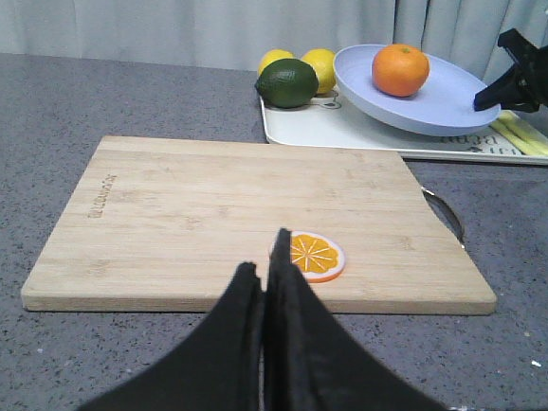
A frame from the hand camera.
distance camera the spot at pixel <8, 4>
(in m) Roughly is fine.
About 0.71 meters.
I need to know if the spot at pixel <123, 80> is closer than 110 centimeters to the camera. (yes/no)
Yes.
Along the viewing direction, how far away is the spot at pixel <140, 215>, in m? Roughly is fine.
About 0.39 meters.
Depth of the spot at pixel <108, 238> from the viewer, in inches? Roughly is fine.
About 14 inches.
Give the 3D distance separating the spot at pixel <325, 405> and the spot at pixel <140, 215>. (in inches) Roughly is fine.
About 14 inches.
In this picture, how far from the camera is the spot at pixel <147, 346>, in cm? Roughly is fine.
About 30 centimeters.
